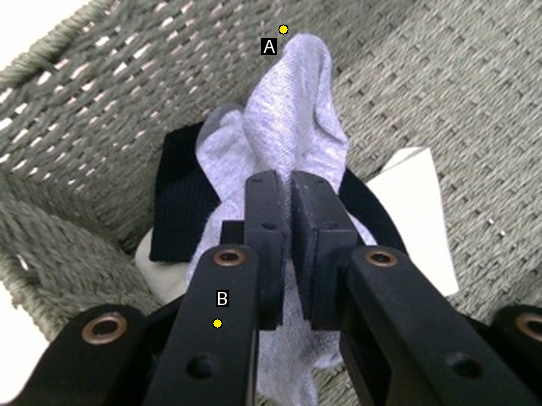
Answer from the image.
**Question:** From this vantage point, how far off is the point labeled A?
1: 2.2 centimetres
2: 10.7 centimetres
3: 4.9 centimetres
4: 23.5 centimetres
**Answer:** 4

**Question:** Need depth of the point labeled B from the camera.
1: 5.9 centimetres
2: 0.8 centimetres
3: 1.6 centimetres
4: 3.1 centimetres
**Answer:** 1

